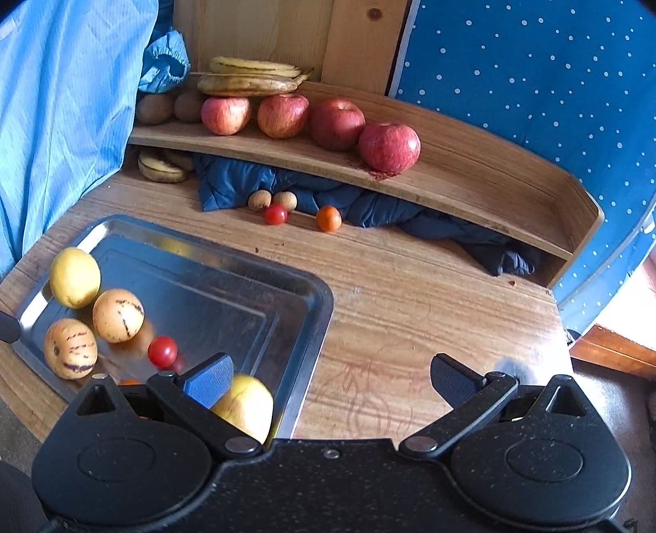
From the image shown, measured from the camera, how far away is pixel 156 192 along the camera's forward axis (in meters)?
0.365

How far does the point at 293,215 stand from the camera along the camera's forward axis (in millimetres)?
367

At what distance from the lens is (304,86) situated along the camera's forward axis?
1.142ft

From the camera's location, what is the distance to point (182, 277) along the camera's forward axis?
27.8 centimetres

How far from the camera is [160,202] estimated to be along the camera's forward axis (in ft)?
1.148

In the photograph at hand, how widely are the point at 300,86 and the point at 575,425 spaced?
432 mm

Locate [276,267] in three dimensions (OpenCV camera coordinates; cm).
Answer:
(-5.2, -1.4, 28.8)

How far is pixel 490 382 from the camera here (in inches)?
3.40

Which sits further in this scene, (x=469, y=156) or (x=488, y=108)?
(x=469, y=156)

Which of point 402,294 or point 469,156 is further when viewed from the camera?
point 469,156

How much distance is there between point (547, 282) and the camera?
35.0 centimetres

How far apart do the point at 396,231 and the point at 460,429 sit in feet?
1.095

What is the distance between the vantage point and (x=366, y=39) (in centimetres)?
29.6

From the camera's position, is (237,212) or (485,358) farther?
(237,212)

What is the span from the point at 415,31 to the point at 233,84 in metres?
0.229

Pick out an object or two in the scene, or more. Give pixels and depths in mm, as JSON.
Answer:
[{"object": "curved wooden shelf", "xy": [472, 176], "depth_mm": 377}, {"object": "steel tray", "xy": [312, 299], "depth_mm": 279}, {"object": "cherry tomato", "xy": [162, 351], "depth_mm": 208}, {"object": "lemon", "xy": [75, 278], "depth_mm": 203}, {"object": "pear", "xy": [246, 406], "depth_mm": 166}, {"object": "dark blue cloth", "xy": [369, 205], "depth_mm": 355}]

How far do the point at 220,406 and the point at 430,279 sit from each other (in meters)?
0.255

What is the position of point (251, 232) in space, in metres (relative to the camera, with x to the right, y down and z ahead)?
(-0.091, -0.057, 0.337)
